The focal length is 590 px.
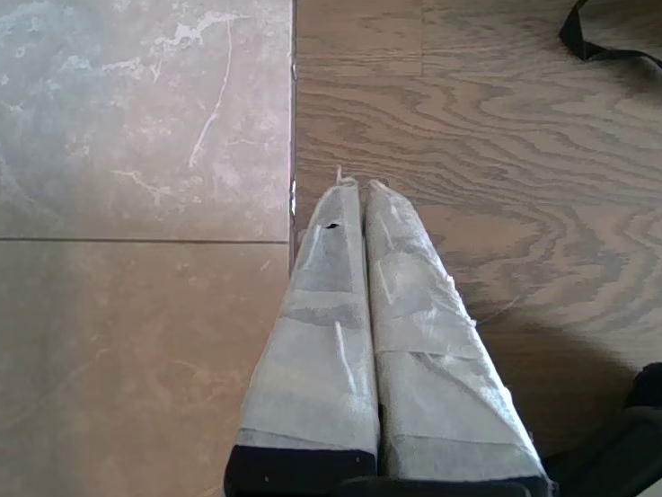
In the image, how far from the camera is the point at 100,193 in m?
0.582

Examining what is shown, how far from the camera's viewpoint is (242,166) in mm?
586

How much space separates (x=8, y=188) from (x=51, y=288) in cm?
11.2

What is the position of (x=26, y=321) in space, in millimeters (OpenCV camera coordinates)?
(-314, 75, 586)

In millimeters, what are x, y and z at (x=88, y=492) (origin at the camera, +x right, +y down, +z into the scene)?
(-251, 253, 595)

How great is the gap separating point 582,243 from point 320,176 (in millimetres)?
274

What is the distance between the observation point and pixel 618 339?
0.603 m

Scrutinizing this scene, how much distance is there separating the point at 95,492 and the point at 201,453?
0.120 metres

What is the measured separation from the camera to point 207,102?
0.583 metres

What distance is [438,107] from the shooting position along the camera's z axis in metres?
0.590

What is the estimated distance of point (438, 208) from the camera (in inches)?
23.39

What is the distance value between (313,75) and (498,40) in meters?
0.191

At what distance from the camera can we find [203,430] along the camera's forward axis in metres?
0.590

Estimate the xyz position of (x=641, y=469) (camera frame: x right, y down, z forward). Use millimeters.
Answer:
(189, 135, 365)

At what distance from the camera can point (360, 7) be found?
23.00 inches

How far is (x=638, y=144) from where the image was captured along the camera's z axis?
0.595 meters

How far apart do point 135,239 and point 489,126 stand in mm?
379

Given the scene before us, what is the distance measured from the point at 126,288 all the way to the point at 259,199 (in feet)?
0.538
